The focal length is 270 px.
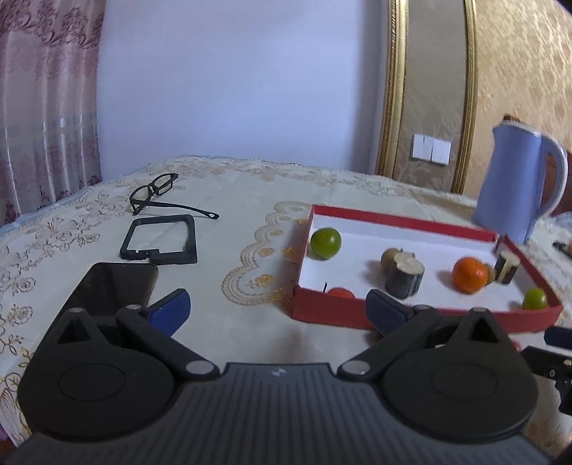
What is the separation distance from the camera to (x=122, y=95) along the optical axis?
0.916 meters

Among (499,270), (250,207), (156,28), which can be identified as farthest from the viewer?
(156,28)

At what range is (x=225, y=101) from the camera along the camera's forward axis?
3.052ft

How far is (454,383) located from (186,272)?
0.834 feet

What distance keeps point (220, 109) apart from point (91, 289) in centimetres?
90.5

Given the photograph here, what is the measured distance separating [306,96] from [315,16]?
1.111ft

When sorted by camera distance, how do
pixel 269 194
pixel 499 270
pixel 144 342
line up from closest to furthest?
1. pixel 144 342
2. pixel 499 270
3. pixel 269 194

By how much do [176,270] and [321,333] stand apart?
15.7 cm

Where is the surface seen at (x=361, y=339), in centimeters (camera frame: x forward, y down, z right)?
(18.9, 8.9, 6.5)

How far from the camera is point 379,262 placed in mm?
293

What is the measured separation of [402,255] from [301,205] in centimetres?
23.3

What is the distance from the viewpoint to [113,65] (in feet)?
2.804

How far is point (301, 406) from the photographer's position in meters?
0.047

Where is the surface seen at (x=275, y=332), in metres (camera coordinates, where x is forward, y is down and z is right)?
(0.194, 0.082, -0.003)

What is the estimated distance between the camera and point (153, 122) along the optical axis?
96.7cm

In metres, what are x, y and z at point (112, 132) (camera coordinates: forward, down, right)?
(0.985, -0.425, -0.752)

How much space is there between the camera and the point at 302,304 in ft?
0.650

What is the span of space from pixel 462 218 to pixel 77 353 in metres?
0.618

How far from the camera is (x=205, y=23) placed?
0.798 m

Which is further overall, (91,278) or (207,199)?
(207,199)

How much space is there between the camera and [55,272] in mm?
217

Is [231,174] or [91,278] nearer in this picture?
[91,278]

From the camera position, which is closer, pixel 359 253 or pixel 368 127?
pixel 359 253
